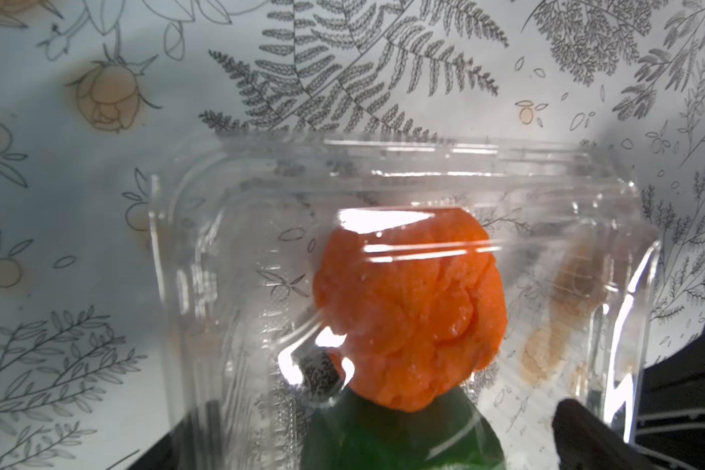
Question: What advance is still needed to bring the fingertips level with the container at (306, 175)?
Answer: 0.058 m.

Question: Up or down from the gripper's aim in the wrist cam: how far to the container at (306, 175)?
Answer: 0.046 m up.

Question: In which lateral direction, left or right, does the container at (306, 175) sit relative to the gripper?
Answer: Left.

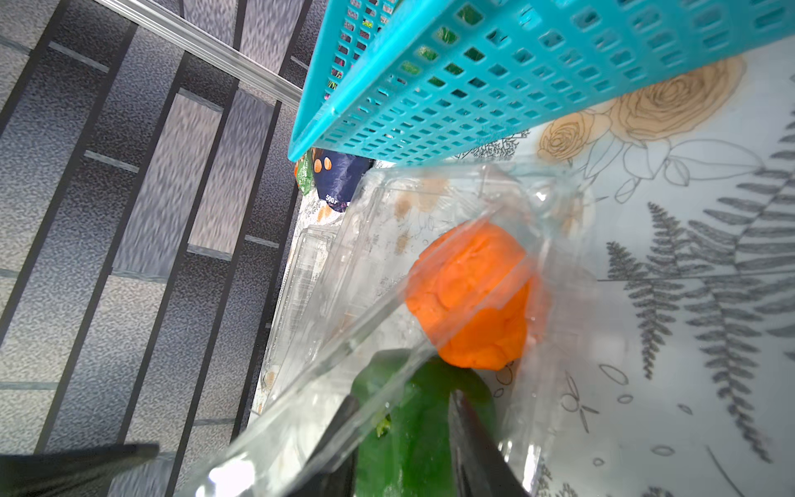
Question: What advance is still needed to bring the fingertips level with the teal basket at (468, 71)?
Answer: 0.069 m.

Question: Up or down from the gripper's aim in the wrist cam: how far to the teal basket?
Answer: 0.098 m up.

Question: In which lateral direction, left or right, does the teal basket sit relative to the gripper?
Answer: Right.

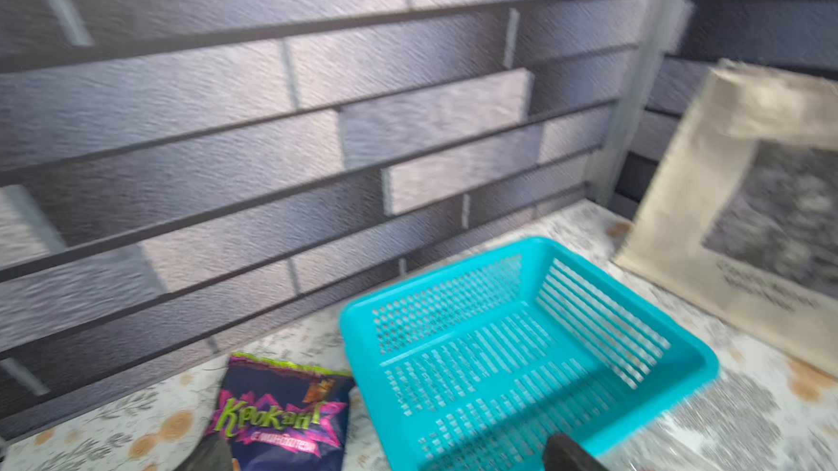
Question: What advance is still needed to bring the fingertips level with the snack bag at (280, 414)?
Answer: 0.191 m.

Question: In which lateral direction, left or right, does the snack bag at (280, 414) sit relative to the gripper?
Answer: Left.

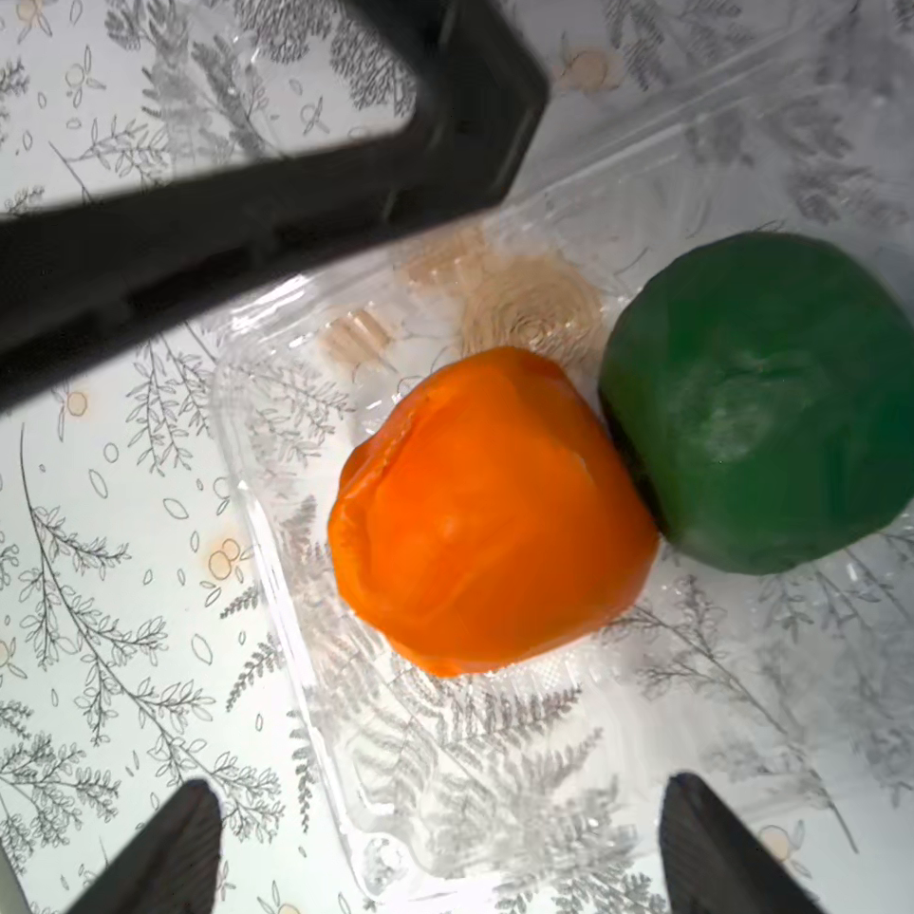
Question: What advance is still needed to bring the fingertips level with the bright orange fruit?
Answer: 0.044 m.

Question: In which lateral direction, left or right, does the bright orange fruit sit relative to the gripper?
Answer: Right.

